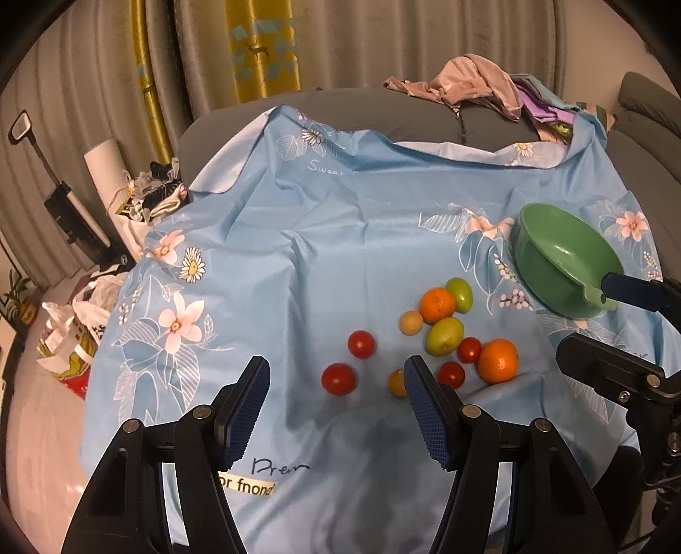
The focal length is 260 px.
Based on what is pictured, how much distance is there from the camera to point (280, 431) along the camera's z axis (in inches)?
7.50

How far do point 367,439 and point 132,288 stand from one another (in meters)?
0.427

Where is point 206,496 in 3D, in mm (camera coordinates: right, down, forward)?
(-30, 46, 40)

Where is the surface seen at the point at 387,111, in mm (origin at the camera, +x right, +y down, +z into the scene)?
(119, -449, 534)

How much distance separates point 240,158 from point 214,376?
521 millimetres

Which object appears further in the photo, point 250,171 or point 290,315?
point 250,171

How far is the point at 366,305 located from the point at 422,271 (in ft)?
0.325

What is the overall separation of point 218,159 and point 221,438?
649 mm

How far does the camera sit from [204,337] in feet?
0.953

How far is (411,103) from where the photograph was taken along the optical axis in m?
0.532

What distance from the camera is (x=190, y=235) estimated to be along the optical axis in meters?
0.402

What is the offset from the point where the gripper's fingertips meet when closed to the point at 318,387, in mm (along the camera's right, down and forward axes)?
(-20, 57, 110)

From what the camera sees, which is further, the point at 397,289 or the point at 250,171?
the point at 250,171

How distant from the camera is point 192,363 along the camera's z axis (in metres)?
0.263

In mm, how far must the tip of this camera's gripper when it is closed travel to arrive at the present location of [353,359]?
139

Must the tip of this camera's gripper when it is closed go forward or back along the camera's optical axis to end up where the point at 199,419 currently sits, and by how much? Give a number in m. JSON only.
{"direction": "back", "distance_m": 0.063}

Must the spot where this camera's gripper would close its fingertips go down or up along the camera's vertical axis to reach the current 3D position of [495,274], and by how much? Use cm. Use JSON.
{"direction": "up", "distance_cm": 5.7}

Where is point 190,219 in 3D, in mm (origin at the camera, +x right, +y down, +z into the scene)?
(-315, -153, 476)

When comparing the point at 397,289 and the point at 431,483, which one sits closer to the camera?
the point at 431,483

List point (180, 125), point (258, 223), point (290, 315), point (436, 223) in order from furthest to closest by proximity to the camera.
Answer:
point (180, 125) > point (258, 223) > point (436, 223) > point (290, 315)

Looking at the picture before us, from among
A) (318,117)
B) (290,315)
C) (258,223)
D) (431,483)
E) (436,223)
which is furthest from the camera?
(318,117)

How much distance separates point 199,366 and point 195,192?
0.522 meters

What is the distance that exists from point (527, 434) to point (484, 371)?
0.174 metres

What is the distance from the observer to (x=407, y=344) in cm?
27.2

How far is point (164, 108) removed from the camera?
651 millimetres

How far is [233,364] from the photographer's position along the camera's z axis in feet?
0.867

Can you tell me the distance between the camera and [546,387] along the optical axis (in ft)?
0.597
